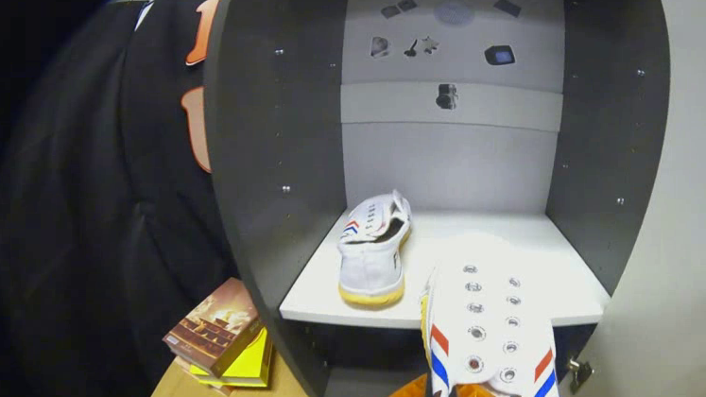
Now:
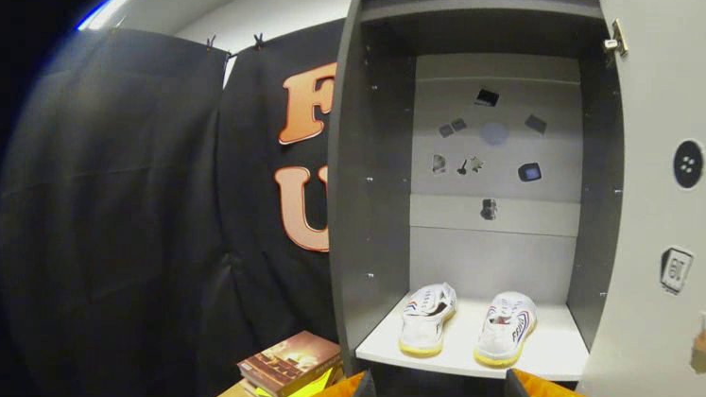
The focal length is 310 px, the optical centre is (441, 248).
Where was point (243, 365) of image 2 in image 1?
[169, 339]
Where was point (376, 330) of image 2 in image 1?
[305, 271]
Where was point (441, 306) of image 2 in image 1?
[395, 225]
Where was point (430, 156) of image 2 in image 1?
[368, 39]
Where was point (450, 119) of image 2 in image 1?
[396, 0]
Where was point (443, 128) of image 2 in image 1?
[387, 9]
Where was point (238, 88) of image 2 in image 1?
[149, 22]
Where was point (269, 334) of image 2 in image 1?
[201, 289]
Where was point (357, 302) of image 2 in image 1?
[270, 235]
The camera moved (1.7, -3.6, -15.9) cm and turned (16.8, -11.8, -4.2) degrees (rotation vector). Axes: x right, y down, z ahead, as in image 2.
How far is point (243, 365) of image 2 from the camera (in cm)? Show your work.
Same point in image 1: (169, 339)
Lens distortion: too large to triangulate
Depth by eye ~ 61.7 cm
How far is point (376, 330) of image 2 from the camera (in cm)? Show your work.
Same point in image 1: (305, 271)
Lens distortion: too large to triangulate
Depth by eye ~ 52.5 cm
